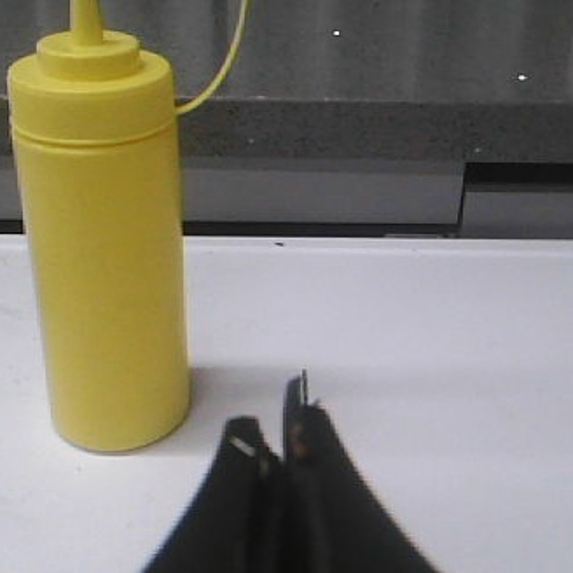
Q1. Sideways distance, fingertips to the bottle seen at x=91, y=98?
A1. 65 millimetres to the left to line up with the bottle seen at x=91, y=98.

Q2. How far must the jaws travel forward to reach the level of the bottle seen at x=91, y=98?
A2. About 203 millimetres along the axis.

